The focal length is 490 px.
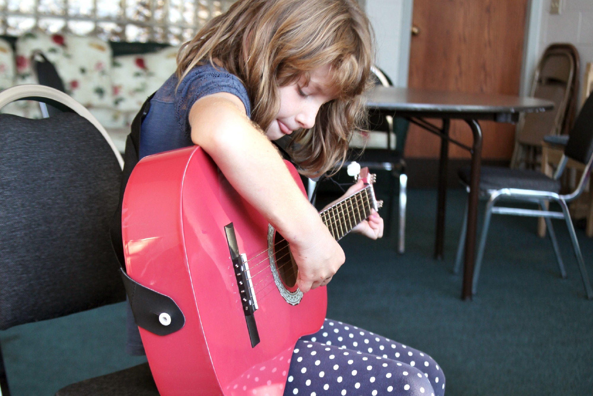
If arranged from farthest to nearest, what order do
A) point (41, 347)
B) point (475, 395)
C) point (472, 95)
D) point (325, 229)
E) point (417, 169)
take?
1. point (417, 169)
2. point (472, 95)
3. point (41, 347)
4. point (475, 395)
5. point (325, 229)

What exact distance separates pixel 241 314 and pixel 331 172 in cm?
59

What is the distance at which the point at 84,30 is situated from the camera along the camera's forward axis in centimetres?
360

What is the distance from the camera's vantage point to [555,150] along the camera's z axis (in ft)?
8.98

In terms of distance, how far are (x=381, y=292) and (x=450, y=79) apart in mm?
2429

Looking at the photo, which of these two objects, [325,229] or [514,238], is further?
[514,238]

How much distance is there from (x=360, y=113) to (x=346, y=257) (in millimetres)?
1627

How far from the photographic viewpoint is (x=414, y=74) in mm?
3898

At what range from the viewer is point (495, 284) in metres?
2.14

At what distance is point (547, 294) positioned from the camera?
2041 mm

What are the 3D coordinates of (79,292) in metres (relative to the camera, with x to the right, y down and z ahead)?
(-0.35, 0.15, 0.78)

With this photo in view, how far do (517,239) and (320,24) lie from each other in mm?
2431

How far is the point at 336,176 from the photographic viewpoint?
1494mm

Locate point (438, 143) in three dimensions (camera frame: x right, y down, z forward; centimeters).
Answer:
(115, -44, 395)

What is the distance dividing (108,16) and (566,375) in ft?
11.9

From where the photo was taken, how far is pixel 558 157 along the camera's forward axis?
107 inches

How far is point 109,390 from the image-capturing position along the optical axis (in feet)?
2.15

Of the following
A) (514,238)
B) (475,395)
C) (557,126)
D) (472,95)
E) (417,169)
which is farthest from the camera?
(417,169)

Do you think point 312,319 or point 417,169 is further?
point 417,169

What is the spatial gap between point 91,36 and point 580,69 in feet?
10.9

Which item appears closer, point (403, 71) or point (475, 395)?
point (475, 395)

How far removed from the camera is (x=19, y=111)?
2.92 metres

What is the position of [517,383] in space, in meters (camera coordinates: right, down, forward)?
(0.64, 0.54, 1.42)
